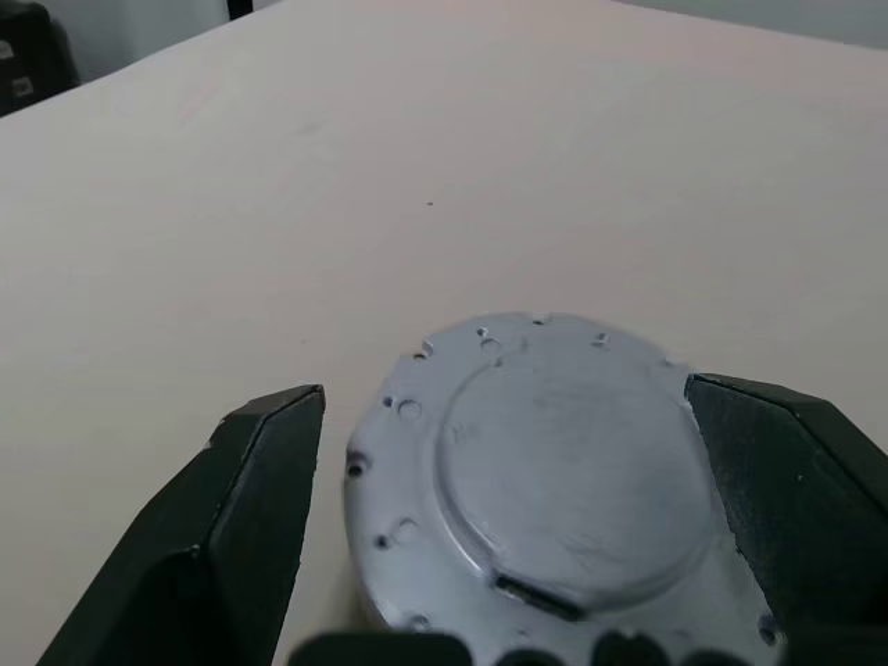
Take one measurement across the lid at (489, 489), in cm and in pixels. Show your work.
True size ~ 6.5 cm
Opposite edges: (343, 489), (718, 489)
Apparent size = 718 - 343 = 375 px
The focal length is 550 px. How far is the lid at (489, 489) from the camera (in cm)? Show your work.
Distance from the camera = focal length * true size / apparent size = 550 * 6.5 / 375 = 9.5 cm
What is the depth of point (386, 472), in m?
0.094
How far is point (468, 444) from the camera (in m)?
0.098
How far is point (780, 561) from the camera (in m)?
0.075
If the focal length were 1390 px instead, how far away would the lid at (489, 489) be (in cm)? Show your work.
Distance from the camera = focal length * true size / apparent size = 1390 * 6.5 / 375 = 24.1 cm
